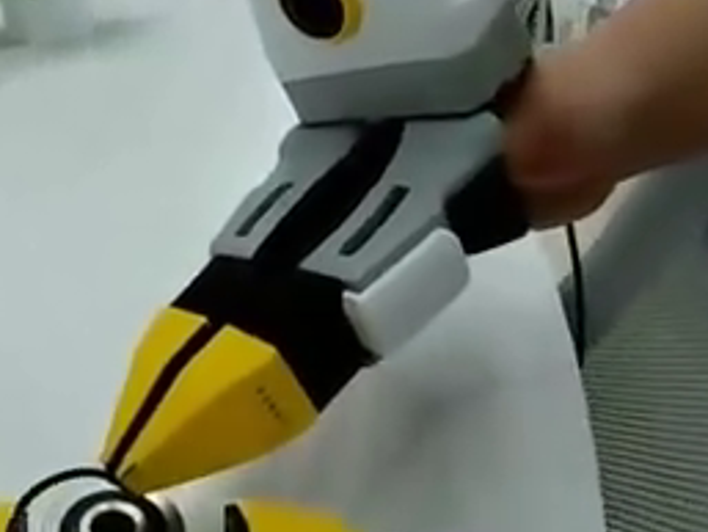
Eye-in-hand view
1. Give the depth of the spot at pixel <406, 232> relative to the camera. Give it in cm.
14 centimeters.
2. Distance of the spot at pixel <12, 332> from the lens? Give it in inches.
9 inches.
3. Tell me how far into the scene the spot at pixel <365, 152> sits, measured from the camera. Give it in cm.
18 centimeters.
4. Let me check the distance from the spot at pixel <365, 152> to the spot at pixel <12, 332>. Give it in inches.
7 inches.
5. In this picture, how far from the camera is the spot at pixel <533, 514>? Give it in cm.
20 centimeters.
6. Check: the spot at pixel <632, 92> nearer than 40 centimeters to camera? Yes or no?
Yes.
